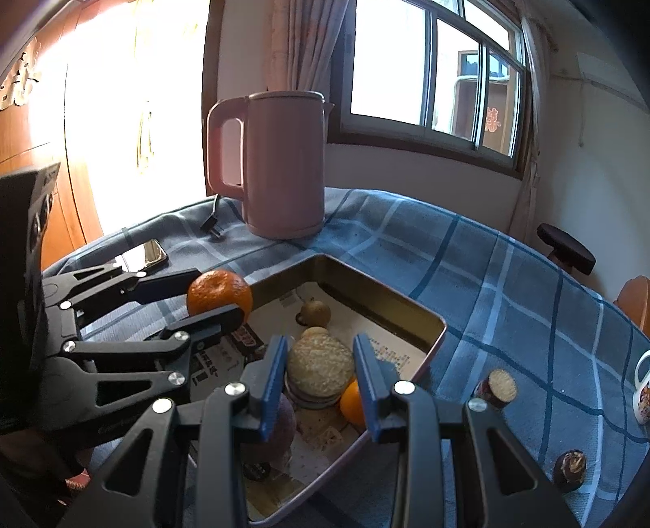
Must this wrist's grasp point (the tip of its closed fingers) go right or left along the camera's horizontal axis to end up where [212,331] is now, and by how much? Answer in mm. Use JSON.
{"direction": "left", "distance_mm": 59}

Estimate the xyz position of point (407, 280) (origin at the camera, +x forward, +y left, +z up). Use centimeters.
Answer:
(30.7, -11.6, -0.4)

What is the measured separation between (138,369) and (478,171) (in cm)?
193.8

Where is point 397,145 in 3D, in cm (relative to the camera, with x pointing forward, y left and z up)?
(111.2, -41.4, 68.7)

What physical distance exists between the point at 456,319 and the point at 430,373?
0.09 meters

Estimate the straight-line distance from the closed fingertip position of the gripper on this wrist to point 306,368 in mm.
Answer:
21

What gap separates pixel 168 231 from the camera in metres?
0.36

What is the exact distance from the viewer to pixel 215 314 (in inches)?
5.20

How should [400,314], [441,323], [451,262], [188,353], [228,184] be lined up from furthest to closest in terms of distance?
[228,184]
[451,262]
[400,314]
[441,323]
[188,353]

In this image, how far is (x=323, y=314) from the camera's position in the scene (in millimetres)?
222

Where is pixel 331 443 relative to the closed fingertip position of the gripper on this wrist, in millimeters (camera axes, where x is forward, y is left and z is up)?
(14, -9, -76)

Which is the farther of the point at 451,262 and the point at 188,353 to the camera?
the point at 451,262

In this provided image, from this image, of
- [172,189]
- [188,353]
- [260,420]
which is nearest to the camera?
[260,420]

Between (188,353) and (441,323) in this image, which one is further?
(441,323)

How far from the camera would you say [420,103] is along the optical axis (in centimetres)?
109.5

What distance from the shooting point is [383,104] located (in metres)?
1.05

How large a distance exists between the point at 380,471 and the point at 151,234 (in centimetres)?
43.9

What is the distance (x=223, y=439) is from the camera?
0.05 m

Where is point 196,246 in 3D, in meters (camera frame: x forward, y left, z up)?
(0.346, 0.184, 0.048)

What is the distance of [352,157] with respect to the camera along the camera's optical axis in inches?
42.95

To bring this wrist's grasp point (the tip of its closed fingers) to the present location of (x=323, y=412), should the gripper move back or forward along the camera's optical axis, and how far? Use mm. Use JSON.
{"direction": "forward", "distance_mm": 34}

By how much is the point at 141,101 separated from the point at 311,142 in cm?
120.7

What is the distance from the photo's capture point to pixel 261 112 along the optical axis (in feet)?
0.93

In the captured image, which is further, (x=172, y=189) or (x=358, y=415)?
(x=172, y=189)

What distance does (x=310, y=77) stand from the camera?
72.1cm

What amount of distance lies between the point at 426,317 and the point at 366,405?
0.448 feet

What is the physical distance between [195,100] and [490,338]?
122.2 centimetres
